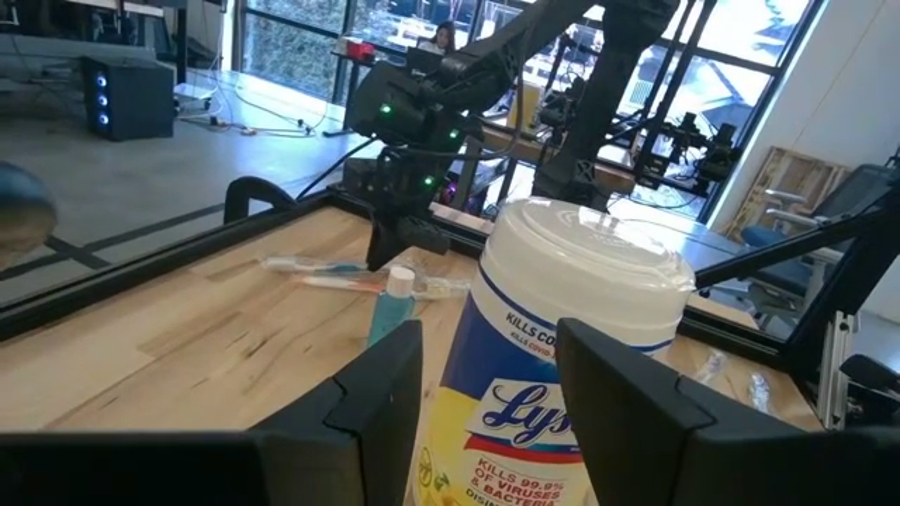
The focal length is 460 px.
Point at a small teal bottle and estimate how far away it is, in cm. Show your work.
Position in the image: (395, 304)
Endpoints: (375, 303), (412, 314)
Apparent size = √((412 − 375)² + (314 − 303)²) = 39 px
True size ≈ 3.4 cm
Distance = focal length × true size ÷ apparent size = 460 × 3.4 ÷ 39 = 40.1 cm
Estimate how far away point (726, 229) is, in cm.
391.8
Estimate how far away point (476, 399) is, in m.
0.24
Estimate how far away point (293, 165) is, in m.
3.43
